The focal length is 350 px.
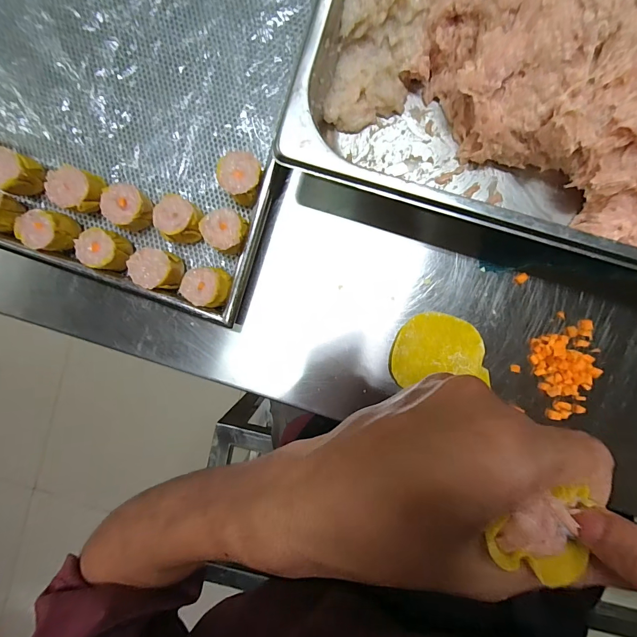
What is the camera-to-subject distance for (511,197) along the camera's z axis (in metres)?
0.31

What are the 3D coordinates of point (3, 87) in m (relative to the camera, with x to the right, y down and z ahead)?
(-0.287, -0.211, 0.322)

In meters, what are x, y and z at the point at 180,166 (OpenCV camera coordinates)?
(-0.127, -0.139, 0.324)

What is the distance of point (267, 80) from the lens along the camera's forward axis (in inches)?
12.29

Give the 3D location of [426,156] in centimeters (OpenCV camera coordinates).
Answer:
(9.4, -14.1, 30.9)

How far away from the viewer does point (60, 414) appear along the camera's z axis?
1.43m

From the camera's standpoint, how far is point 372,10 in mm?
272

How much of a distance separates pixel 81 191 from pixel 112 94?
99 millimetres

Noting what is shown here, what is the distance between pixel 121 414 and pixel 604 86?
1.89 metres

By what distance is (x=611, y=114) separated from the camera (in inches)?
9.60

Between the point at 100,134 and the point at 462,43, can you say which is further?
the point at 100,134

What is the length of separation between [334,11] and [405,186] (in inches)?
5.59

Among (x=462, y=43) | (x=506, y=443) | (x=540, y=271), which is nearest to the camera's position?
(x=506, y=443)

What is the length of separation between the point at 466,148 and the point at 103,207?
0.31 m

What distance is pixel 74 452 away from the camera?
58.73 inches

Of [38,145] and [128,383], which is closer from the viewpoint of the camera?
[38,145]

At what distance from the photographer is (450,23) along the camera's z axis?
0.27 meters

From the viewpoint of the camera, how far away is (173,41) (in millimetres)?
319

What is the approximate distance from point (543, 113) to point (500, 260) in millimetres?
110

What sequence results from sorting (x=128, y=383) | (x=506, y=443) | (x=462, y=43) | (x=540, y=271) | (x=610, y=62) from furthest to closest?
(x=128, y=383) → (x=540, y=271) → (x=462, y=43) → (x=610, y=62) → (x=506, y=443)

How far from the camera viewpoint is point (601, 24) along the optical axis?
0.22m

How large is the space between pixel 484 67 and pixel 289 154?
0.15 meters

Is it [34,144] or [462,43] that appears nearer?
[462,43]
